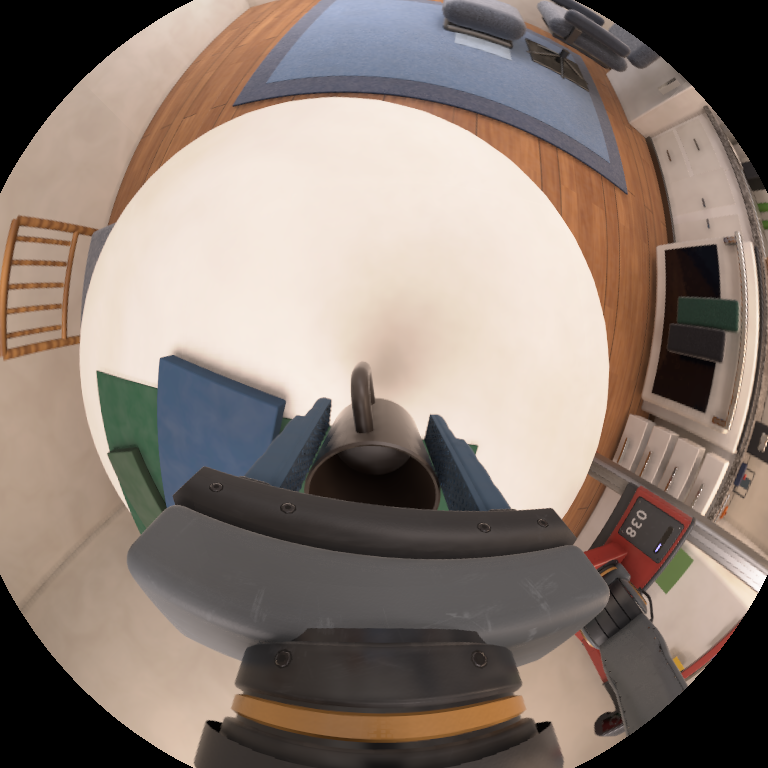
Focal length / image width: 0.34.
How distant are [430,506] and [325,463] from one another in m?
0.087

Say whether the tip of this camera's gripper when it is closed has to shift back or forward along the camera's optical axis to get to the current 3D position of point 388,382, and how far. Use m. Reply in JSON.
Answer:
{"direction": "forward", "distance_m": 0.134}

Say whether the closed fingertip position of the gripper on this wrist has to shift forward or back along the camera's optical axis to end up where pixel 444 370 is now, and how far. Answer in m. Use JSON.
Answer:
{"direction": "forward", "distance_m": 0.131}

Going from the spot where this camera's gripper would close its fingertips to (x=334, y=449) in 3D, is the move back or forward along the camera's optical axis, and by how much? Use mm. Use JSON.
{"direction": "back", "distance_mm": 70}

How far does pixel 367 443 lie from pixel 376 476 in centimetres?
11.4

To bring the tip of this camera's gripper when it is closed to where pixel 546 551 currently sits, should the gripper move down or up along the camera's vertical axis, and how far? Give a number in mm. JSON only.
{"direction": "down", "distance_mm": 21}

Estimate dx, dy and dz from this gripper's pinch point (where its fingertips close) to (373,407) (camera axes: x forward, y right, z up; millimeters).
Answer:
(-12, -4, 12)

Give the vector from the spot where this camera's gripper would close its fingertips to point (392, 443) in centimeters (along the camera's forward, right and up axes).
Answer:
(-7.0, 0.8, -0.3)

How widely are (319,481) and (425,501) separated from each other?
76mm

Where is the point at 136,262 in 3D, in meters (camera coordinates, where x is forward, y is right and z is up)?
(0.281, -0.456, 0.224)

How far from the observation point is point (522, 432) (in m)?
0.362

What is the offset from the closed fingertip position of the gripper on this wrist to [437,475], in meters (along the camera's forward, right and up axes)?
(-0.052, 0.038, -0.029)

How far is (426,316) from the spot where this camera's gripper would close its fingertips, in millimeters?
173

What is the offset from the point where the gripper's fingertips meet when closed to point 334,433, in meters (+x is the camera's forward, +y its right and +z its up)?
(-0.041, -0.029, -0.003)

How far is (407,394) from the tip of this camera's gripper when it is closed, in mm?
143

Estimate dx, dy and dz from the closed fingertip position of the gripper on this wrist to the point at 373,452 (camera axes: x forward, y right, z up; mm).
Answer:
(26, -6, -34)

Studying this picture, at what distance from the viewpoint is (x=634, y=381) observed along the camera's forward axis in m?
1.157

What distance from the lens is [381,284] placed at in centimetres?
31.1

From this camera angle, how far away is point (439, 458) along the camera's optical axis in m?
0.158

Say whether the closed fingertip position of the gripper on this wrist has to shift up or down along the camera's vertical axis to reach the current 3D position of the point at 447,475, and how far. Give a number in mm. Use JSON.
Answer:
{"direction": "down", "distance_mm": 23}
